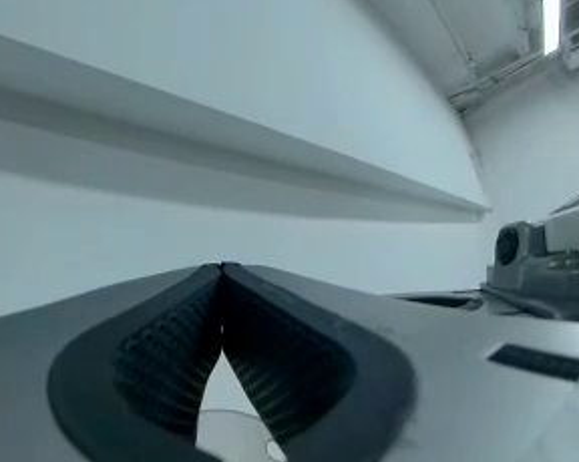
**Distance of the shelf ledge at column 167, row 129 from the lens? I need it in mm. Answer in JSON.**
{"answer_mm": 546}

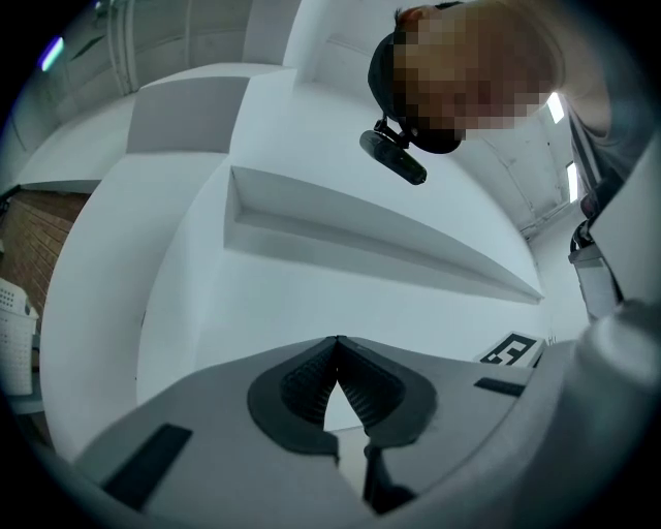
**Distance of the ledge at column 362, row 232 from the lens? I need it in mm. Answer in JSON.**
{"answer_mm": 529}

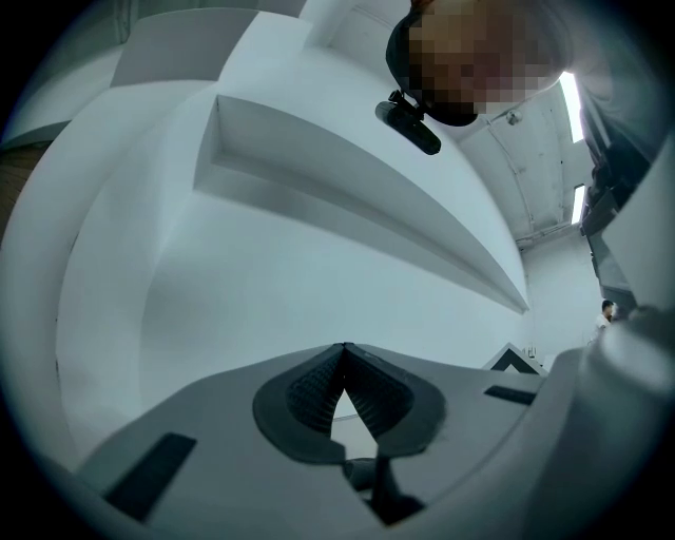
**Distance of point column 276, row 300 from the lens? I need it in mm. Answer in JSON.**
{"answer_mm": 313}

